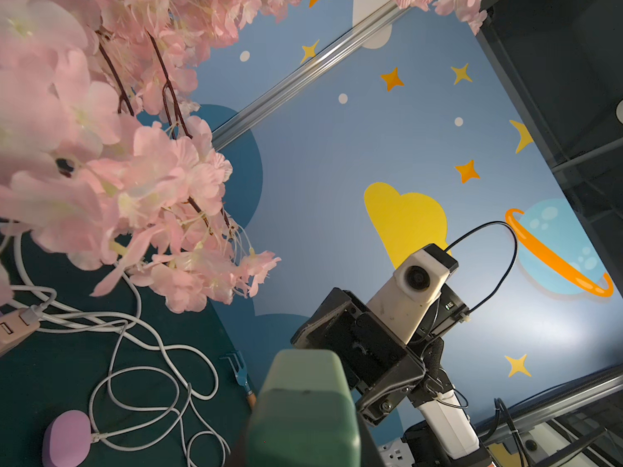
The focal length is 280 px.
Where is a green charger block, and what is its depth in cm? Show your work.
Location: (315, 431)
Opposite edges: (250, 419), (356, 419)
Size in pixels = 356 - 250 = 106 px
Actual size ≈ 2.8 cm
Depth = focal length · actual size / size in pixels = 280 · 2.8 / 106 = 7.4 cm
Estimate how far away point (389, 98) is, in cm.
74.2
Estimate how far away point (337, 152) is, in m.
0.767
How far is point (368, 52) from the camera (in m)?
0.744
